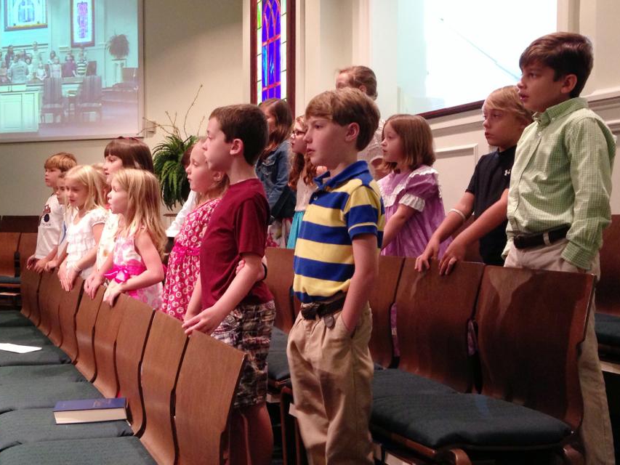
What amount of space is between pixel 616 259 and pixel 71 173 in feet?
9.84

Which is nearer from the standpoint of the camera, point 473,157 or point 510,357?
point 510,357

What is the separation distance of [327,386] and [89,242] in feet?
8.41

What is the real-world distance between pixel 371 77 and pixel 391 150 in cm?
59

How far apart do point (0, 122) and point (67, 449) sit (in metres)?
8.52

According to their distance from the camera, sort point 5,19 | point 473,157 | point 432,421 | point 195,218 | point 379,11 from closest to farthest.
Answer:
1. point 432,421
2. point 195,218
3. point 473,157
4. point 379,11
5. point 5,19

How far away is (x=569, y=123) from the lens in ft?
7.39

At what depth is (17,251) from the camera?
297 inches

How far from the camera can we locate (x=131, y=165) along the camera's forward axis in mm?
4129

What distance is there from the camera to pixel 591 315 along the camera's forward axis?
2.12 meters

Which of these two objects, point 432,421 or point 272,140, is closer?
point 432,421

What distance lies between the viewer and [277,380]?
2739 mm

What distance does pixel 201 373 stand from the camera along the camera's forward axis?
1.93 meters

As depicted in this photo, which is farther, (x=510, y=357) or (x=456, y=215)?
(x=456, y=215)

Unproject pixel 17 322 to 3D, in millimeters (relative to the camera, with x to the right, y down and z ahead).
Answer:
(-1941, 601, 4992)

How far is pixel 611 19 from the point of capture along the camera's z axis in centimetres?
347

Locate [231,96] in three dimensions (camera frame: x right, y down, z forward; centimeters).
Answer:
(-98, -170, 939)

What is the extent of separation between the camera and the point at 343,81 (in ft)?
12.1

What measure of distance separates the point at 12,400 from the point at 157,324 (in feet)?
2.61

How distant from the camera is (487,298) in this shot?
2.48 meters

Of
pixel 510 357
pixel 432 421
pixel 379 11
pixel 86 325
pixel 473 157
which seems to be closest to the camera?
pixel 432 421

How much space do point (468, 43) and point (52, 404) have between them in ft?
14.5

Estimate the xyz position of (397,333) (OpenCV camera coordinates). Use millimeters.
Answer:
(340, 395, 2940)
